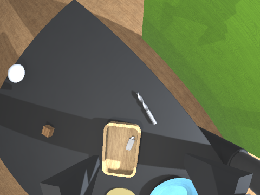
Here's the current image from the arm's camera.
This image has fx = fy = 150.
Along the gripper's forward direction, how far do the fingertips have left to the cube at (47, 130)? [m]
0.208 m

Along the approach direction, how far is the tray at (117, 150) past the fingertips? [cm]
22.2 cm

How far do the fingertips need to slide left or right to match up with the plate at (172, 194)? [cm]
11.0 cm to the right

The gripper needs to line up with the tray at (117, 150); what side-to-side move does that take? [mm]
46 mm to the left

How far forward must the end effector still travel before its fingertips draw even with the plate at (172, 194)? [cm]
21.7 cm

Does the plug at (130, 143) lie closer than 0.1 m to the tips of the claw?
no

